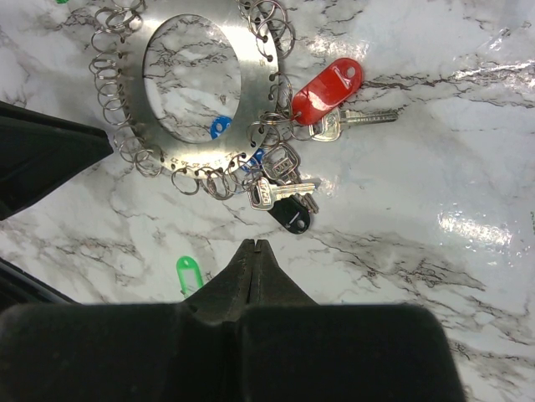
- the red key seen at (338,81) estimated length: 48 millimetres
- width (the red key seen at (338,81)): 21 millimetres
- lens-to-red key seen at (338,81) distance: 191 millimetres
